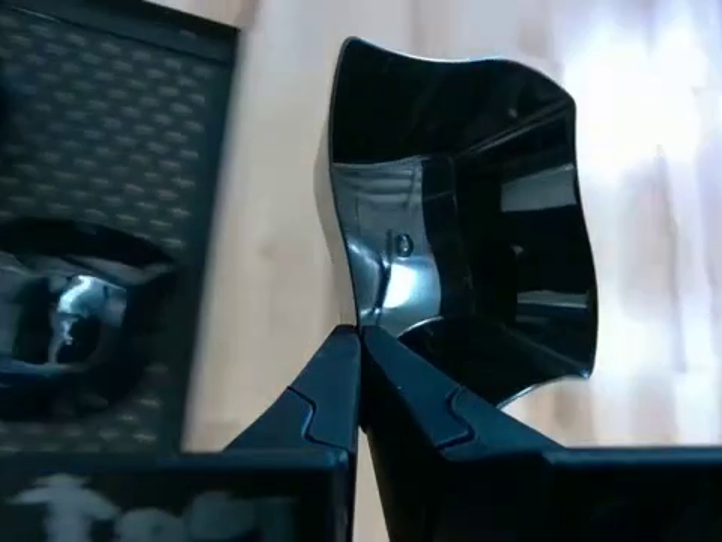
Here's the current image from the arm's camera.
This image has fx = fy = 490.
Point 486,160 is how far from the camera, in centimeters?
15.9 centimeters, roughly.
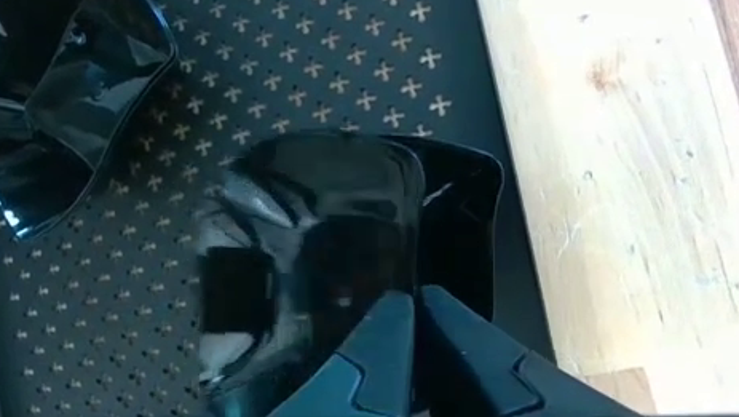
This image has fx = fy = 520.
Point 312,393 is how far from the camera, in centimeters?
6.3 centimeters, roughly.
